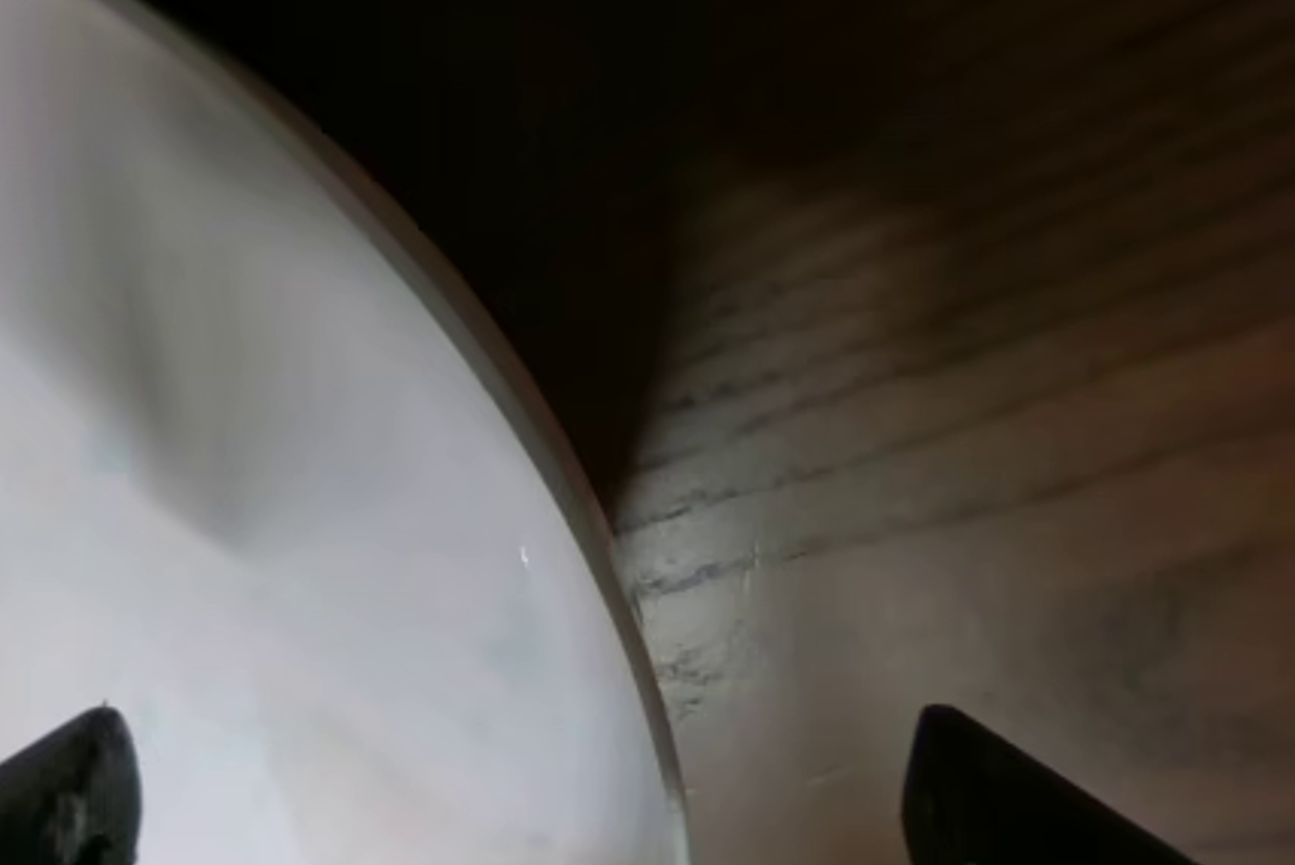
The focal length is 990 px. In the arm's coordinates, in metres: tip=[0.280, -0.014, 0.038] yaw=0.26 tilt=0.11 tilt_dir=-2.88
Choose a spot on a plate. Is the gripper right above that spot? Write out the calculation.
Plate: at (53, 432)
Where the gripper would land: (547, 533)
Gap right in the picture ≈ -0.061 m
Gap up in the picture ≈ 0.019 m
Picture right, in the arm's axes = (cos(yaw), sin(yaw)) = (cos(0.26), sin(0.26)) = (0.966, 0.257)
Picture up, in the arm's axes = (-sin(yaw), cos(yaw)) = (-0.257, 0.966)
Move = gap right × picture right + gap up × picture up = -0.061 × (0.966, 0.257) + 0.019 × (-0.257, 0.966) = (-0.064, 0.003) m
New position = tip + move = (0.280, -0.014) + (-0.064, 0.003) = (0.216, -0.011) m
Distance to move = √((-0.064)² + 0.003²) = 0.064 m
Lined up (within 0.02 m)? 0.064 ≥ 0.02, so no
